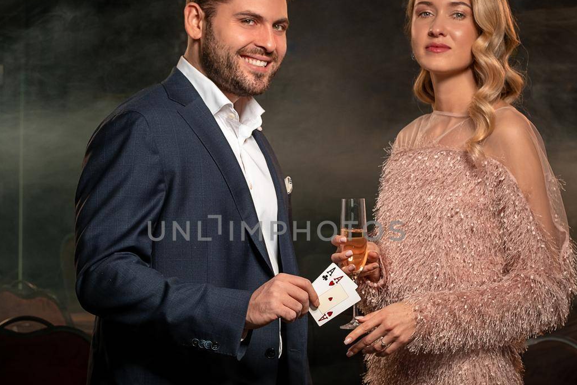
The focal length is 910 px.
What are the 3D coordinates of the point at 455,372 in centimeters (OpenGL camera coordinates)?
(35, -37, -188)

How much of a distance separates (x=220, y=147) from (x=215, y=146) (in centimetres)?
1

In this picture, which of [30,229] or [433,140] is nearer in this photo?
[433,140]

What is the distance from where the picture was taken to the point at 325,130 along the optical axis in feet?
17.3

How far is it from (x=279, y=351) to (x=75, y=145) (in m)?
3.72

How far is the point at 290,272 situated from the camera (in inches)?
75.5

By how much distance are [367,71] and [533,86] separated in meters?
0.94

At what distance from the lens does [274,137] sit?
207 inches

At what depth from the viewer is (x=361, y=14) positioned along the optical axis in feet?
17.4

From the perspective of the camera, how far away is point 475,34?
2073mm

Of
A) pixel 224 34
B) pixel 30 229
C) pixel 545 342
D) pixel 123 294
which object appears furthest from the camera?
pixel 30 229

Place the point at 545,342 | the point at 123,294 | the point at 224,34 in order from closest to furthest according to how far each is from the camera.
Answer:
the point at 123,294 < the point at 224,34 < the point at 545,342

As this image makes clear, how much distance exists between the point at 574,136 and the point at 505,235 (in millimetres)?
3487

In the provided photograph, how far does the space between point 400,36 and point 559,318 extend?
3577 millimetres

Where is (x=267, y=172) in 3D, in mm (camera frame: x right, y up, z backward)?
(-45, 43, -1954)

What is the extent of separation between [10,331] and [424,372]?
2.15 m

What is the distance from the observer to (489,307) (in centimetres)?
182

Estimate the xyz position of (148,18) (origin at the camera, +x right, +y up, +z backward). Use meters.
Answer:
(-0.81, 1.00, -5.24)

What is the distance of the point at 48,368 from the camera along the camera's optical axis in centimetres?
356

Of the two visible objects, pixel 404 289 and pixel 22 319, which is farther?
pixel 22 319

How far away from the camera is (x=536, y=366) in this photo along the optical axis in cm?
347

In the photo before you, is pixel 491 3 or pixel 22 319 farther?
pixel 22 319

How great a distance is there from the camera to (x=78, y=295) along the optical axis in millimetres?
1626
